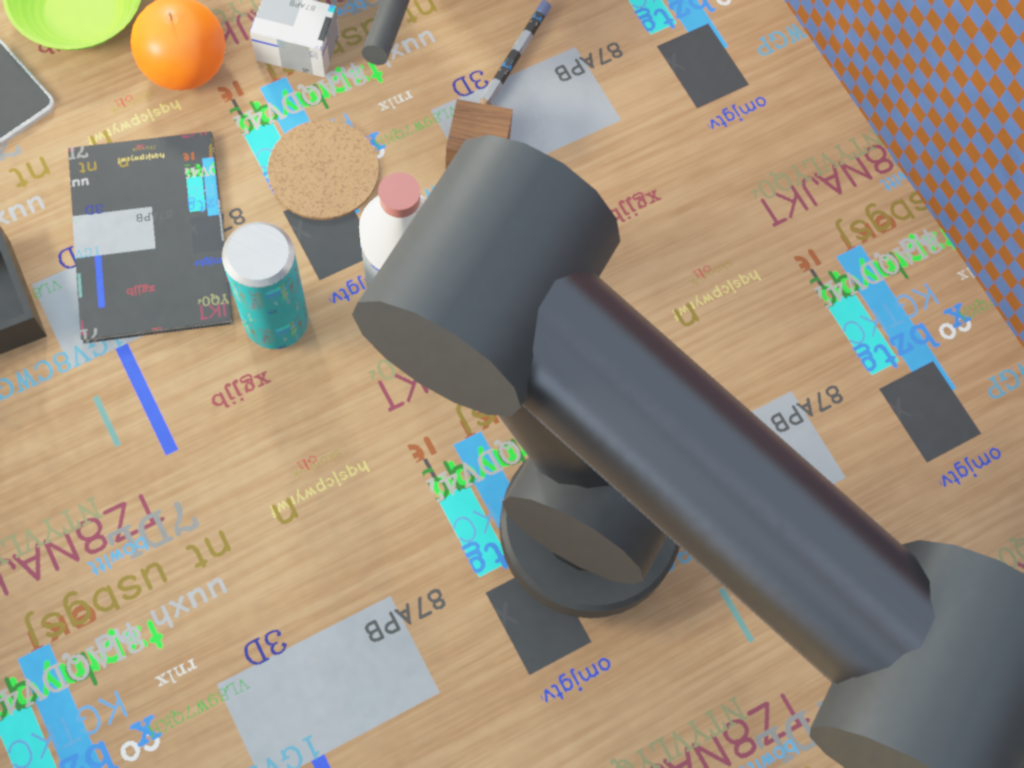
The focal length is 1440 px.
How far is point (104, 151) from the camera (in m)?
1.223
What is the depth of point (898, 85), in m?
1.210
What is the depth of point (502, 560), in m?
1.129
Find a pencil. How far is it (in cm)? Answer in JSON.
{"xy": [515, 53], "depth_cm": 127.6}
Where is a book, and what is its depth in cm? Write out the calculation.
Pixel: (148, 237)
Edge pixels: (74, 245), (222, 229)
Size in pixels = √((222 − 74)² + (245 − 229)²) = 149 px
Real size ≈ 12.1 cm
Depth = focal length × real size ÷ size in pixels = 1440 × 12.1 ÷ 149 = 116.9 cm
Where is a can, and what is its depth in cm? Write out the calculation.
Pixel: (266, 284)
Edge pixels: (234, 296), (299, 275)
Size in pixels = √((299 − 234)² + (296 − 275)²) = 68 px
Real size ≈ 5.2 cm
Depth = focal length × real size ÷ size in pixels = 1440 × 5.2 ÷ 68 = 110.1 cm
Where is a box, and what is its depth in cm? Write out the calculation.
Pixel: (295, 34)
Edge pixels: (254, 22), (335, 43)
Size in pixels = √((335 − 254)² + (43 − 22)²) = 84 px
Real size ≈ 7.0 cm
Depth = focal length × real size ÷ size in pixels = 1440 × 7.0 ÷ 84 = 120.0 cm
